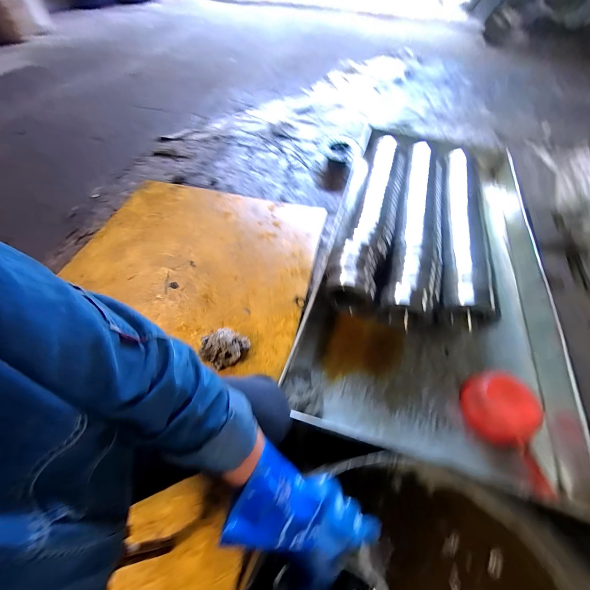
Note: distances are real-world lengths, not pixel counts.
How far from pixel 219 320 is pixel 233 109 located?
5.443 ft

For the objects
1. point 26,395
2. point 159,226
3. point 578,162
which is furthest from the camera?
point 578,162

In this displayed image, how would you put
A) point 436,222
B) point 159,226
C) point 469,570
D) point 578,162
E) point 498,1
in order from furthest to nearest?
1. point 498,1
2. point 578,162
3. point 159,226
4. point 436,222
5. point 469,570

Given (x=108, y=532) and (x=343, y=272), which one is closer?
(x=108, y=532)

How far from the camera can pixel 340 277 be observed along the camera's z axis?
2.438 ft

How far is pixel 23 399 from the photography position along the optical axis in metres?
0.17

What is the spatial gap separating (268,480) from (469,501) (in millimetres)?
386

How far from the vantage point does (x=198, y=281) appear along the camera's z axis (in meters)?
1.00

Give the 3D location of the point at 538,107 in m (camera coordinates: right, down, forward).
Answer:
(1.353, -1.043, 1.460)

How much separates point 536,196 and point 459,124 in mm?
602

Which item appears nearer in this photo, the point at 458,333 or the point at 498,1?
the point at 458,333

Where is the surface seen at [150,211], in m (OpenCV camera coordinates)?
(-0.636, -0.370, 1.159)

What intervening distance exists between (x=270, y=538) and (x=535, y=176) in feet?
5.89

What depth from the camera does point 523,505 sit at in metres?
0.51

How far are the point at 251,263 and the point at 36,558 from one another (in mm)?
925

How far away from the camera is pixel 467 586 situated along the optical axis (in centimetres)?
41.1

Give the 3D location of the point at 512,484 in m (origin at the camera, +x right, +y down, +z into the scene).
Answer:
(0.429, 0.373, 0.518)

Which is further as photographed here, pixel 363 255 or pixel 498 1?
pixel 498 1

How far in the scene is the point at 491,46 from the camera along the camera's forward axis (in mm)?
1889

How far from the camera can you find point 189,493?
0.67 meters

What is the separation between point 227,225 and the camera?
1.20 m

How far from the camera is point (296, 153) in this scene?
146.6 cm

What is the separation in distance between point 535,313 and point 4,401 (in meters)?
1.09
